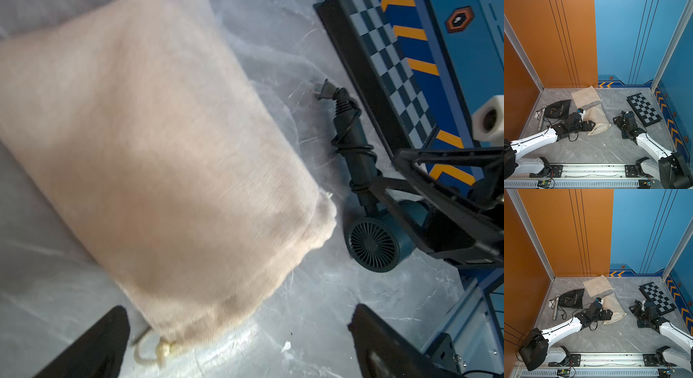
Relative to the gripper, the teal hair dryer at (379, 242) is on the right.
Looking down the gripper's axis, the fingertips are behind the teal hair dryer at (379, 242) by 16.2 cm.
